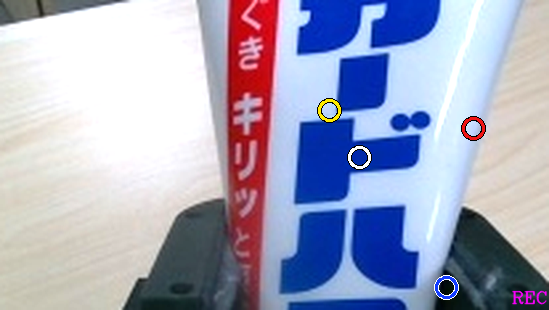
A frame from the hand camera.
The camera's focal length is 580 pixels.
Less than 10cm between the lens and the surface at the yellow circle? yes
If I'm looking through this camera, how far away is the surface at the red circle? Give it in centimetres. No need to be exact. The depth is 8cm.
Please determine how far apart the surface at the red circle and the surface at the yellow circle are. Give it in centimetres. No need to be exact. That's roughly 2cm.
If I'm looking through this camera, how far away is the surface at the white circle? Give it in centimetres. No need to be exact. It's roughly 8cm from the lens.
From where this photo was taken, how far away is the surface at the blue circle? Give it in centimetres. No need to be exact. Roughly 8cm.
